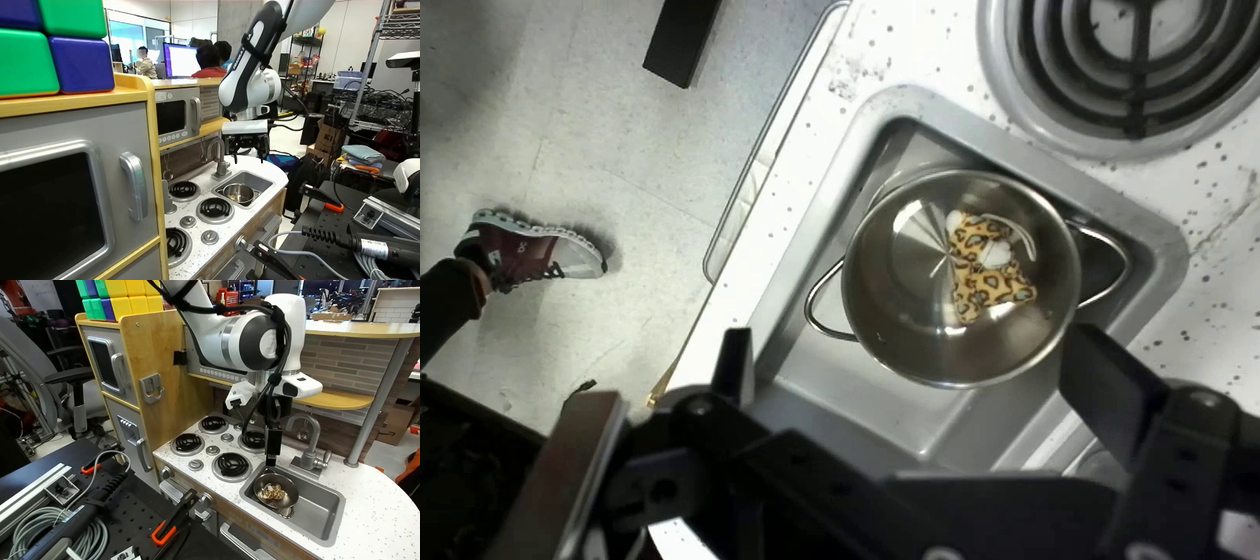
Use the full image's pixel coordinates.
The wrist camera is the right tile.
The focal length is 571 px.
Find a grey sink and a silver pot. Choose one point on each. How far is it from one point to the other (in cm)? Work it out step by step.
Grey sink: pixel (851, 405), depth ≈ 40.5 cm
Silver pot: pixel (909, 343), depth ≈ 34.1 cm
Gap across the image ≈ 5.9 cm
Depth gap = 40.5 - 34.1 = 6.4 cm
Distance = √(gap across the image² + depth gap²) = √(5.9² + 6.4²) = 8.7 cm
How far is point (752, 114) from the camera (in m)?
0.86
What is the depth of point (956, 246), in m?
0.31
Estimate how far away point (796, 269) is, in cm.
32.6
